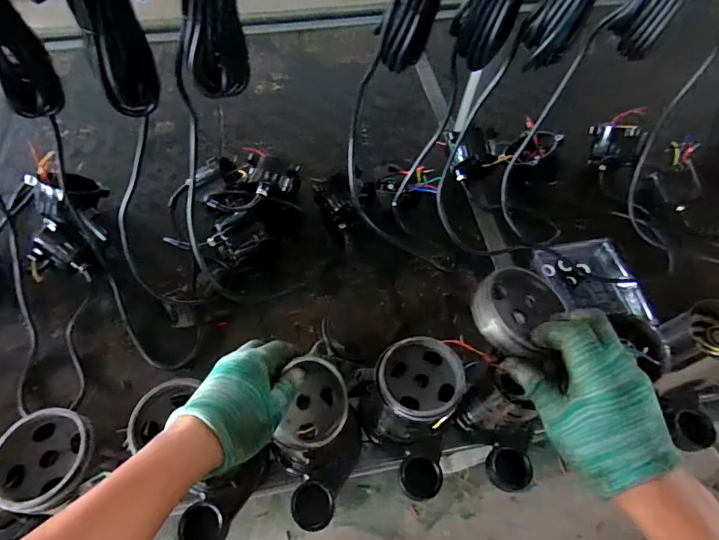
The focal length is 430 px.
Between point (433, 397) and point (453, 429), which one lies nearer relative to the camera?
point (433, 397)

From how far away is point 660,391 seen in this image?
610 millimetres

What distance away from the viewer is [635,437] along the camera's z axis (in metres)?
0.305

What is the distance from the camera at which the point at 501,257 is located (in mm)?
744

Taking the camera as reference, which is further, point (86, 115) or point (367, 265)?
point (86, 115)

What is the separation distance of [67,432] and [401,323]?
0.452 m

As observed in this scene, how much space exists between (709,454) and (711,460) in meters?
0.017

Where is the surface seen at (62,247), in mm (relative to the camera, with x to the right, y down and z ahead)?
(-455, -35, 659)

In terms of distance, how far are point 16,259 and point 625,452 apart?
79.7cm

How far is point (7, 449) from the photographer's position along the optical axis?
1.398 ft

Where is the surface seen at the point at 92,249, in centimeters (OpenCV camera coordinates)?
(-41.2, -3.2, 66.5)

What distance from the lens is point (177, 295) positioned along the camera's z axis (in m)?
0.697

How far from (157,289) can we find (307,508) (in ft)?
1.328

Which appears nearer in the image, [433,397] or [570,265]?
[433,397]

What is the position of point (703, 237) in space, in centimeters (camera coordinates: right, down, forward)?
(61.7, -5.8, 77.2)

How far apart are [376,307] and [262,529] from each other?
0.885 metres

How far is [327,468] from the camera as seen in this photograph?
0.559 m

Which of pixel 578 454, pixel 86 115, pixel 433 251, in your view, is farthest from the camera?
pixel 86 115

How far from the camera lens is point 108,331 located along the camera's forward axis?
0.672 metres

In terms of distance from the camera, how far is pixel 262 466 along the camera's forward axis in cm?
57.8

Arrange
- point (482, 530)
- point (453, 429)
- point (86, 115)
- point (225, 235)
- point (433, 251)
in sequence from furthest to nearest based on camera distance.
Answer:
point (482, 530)
point (86, 115)
point (433, 251)
point (225, 235)
point (453, 429)

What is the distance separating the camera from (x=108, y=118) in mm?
877

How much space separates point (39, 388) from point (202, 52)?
532 millimetres
